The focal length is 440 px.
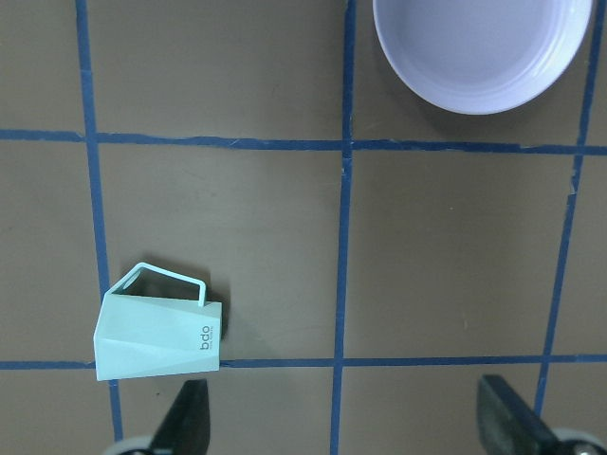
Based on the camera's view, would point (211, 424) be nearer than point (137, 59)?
No

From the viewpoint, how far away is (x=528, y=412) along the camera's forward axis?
0.390 ft

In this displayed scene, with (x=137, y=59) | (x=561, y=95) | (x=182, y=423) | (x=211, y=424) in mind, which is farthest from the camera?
(x=211, y=424)

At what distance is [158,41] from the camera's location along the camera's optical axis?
397 mm

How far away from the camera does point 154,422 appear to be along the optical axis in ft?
1.60

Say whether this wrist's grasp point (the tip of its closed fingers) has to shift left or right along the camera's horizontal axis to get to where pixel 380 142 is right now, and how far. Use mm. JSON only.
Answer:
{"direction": "right", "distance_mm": 61}

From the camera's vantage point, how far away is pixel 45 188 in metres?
0.42

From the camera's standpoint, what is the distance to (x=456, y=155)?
1.453 feet

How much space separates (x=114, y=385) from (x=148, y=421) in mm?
57

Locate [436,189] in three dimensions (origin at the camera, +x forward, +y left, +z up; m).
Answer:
(0.450, -0.134, 0.041)

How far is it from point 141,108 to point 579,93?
0.43m

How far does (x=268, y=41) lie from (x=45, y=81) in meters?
0.21

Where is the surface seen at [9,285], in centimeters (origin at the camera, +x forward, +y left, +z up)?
(43.8, 29.7, -5.7)

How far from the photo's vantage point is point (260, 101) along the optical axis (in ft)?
1.37

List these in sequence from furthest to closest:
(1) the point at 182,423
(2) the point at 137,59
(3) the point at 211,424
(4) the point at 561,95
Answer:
(3) the point at 211,424 > (4) the point at 561,95 > (2) the point at 137,59 > (1) the point at 182,423

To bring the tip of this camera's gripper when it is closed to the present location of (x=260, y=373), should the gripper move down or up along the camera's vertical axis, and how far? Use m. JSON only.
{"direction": "down", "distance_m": 0.102}

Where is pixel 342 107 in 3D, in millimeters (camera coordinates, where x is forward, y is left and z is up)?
(423, -35, 117)

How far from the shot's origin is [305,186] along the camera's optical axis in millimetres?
439

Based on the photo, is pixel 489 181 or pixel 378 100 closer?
pixel 378 100

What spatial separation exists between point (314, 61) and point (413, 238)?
8.01 inches

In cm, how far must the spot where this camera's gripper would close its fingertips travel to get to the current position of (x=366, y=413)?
38.2

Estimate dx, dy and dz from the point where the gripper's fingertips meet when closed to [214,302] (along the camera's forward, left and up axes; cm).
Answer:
(27.7, 10.3, -1.6)

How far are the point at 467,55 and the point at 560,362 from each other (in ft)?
1.19

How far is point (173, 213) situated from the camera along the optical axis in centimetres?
43.5

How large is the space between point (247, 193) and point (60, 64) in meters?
0.20

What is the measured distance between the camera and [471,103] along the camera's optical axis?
41.4cm

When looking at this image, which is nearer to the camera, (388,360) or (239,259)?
(239,259)
